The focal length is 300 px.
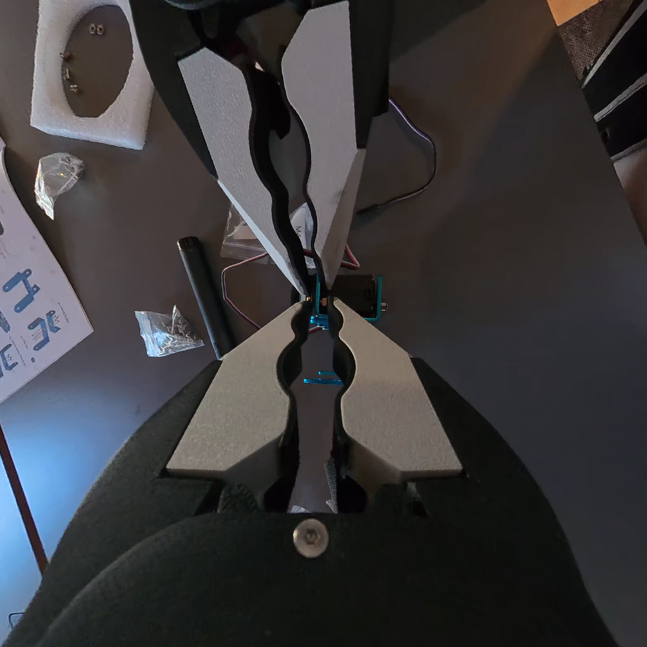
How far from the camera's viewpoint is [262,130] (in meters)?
0.126

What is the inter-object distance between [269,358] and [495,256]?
0.499 ft

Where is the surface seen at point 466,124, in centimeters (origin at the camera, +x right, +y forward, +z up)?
(8.3, 17.7, 11.5)

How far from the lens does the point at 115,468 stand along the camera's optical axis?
64mm

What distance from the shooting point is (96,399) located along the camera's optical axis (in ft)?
0.932

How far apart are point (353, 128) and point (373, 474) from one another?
0.115 meters

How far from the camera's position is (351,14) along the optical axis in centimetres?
9.7

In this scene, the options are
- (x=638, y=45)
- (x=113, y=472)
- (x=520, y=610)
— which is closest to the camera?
(x=520, y=610)

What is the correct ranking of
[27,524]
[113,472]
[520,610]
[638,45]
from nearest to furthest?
[520,610] < [113,472] < [638,45] < [27,524]

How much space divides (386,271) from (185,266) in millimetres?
149

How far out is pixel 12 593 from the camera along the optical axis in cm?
35.0

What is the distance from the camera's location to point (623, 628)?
16.9 centimetres

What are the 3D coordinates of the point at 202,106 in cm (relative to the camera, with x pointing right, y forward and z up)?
(-4.7, 11.7, 8.4)

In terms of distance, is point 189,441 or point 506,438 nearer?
point 189,441

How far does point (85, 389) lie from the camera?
0.943 feet

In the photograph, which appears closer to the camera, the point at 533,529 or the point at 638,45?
the point at 533,529

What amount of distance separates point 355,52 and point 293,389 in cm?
18.7

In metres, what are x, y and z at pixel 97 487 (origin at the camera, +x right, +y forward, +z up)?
(-0.046, 0.060, -0.034)

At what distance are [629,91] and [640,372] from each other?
0.147m

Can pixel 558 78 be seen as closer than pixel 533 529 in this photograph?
No

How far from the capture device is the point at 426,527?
51 millimetres

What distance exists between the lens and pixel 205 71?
0.112 m

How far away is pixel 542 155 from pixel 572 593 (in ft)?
0.650
